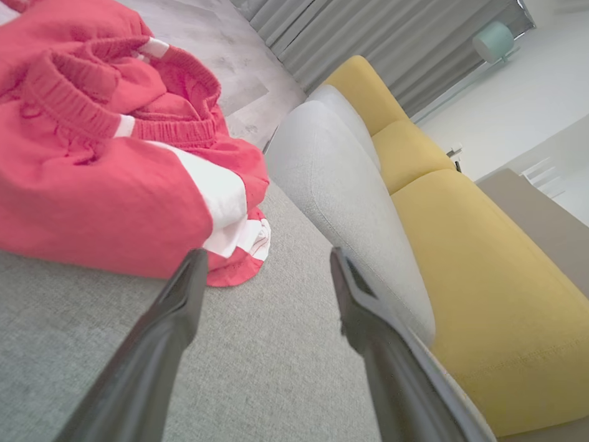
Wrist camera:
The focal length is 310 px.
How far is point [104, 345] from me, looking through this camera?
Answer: 130 mm
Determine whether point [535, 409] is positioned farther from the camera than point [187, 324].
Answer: Yes
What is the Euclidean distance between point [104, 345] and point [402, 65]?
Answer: 3745 mm
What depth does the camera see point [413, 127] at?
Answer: 2371 mm
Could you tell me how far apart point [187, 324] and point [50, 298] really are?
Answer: 94 mm
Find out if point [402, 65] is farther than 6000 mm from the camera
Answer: No
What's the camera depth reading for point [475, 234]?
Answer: 1076 mm
